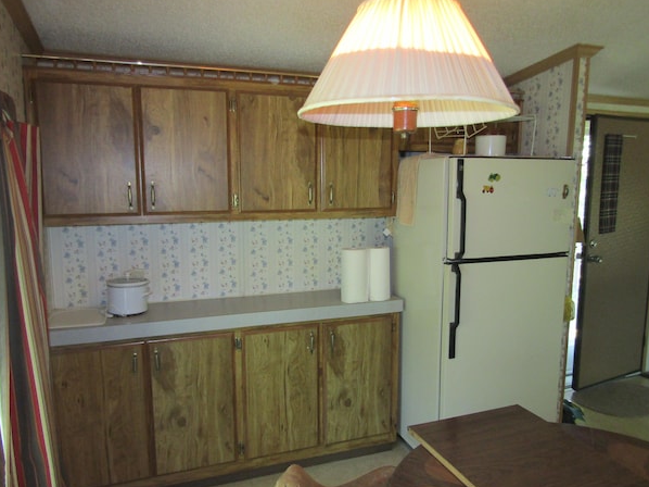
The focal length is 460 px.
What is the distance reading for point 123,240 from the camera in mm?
2669

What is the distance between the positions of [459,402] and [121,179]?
2201 mm

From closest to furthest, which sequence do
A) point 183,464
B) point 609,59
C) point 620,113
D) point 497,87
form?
point 497,87 < point 183,464 < point 609,59 < point 620,113

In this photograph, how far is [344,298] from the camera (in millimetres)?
2727

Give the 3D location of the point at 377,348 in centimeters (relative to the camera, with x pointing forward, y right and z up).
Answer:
(276, 32, -63)

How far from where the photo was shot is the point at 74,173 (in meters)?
2.30

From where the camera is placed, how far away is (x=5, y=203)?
1.32 meters

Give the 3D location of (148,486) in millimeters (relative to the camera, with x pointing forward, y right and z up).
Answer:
(2404, -933, -1283)

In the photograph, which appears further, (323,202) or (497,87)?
(323,202)

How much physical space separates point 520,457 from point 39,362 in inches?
59.8

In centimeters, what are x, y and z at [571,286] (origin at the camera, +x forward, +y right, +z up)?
(297, 160, -28)

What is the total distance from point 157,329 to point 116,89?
4.04ft

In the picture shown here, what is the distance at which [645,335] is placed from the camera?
13.2ft

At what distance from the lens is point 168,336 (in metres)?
2.37

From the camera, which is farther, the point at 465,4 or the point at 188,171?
the point at 188,171

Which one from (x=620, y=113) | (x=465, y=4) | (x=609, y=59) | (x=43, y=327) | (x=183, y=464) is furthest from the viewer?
(x=620, y=113)

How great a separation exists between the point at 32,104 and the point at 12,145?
0.99 m

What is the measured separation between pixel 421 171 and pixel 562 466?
5.63 ft

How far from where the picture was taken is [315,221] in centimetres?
305

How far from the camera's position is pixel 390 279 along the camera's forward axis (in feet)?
9.57

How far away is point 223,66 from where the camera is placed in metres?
2.73

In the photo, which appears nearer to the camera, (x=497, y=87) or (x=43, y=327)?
(x=497, y=87)

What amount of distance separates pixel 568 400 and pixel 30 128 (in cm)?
375
